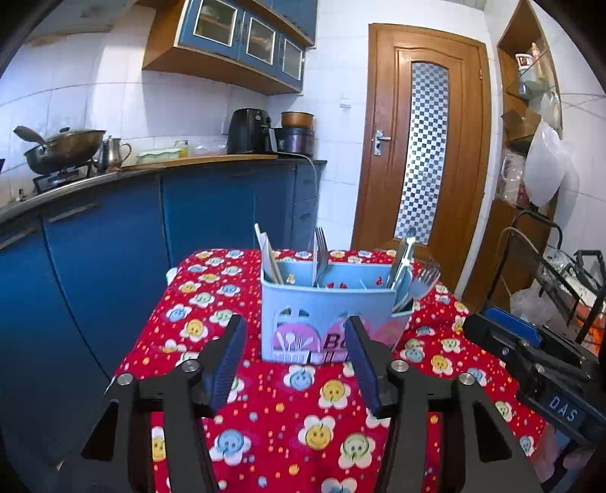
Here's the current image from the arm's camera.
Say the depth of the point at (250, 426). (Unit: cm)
18.6 cm

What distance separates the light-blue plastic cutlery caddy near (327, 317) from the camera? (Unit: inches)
9.5 in

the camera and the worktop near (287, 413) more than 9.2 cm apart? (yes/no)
yes

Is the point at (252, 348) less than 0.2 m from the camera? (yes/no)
no

